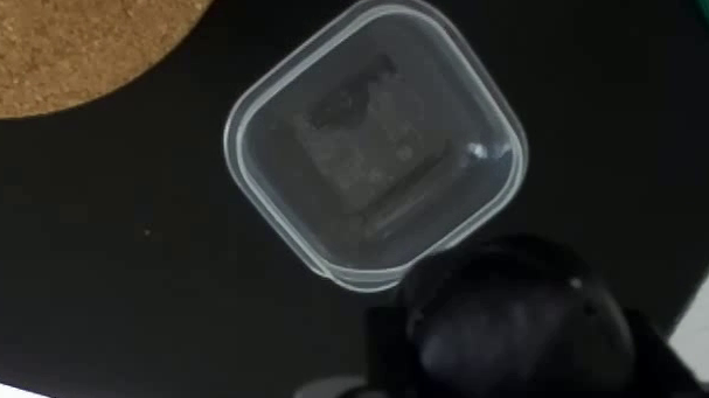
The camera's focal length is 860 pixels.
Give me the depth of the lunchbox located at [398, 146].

333 millimetres

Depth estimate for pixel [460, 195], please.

327 millimetres

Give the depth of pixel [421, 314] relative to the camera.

146 millimetres

